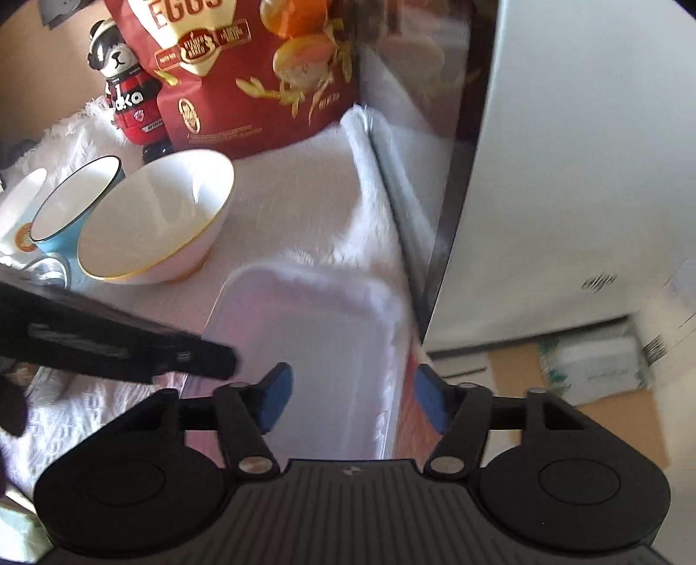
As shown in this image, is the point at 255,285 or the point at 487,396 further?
the point at 255,285

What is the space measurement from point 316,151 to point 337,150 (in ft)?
0.08

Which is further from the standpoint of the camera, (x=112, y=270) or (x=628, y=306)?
(x=112, y=270)

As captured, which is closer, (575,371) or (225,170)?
(575,371)

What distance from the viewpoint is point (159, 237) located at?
267 mm

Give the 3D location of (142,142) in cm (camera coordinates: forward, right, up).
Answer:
(32.8, -27.2, 19.8)

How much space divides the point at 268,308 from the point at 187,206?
13.4cm

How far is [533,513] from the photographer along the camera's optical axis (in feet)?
0.13

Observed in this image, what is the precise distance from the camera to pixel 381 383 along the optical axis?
19.3 centimetres

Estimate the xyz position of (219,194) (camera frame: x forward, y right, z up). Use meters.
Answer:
(0.237, -0.104, 0.079)

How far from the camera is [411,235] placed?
8.01 inches

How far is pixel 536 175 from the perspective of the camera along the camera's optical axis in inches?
3.46

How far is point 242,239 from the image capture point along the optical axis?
27.3 centimetres

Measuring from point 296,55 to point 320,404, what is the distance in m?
0.34

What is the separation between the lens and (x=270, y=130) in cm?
33.7

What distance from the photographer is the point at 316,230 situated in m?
0.27

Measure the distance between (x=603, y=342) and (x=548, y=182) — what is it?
0.18 m

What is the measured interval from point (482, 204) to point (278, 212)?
0.737ft

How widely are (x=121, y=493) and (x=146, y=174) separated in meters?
0.30

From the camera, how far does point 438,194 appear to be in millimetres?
129

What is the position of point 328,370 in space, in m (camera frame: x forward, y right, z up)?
(0.202, -0.014, -0.049)

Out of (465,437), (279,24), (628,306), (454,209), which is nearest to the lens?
(465,437)

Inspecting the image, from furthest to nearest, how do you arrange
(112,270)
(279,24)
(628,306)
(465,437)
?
(279,24) > (112,270) > (628,306) > (465,437)
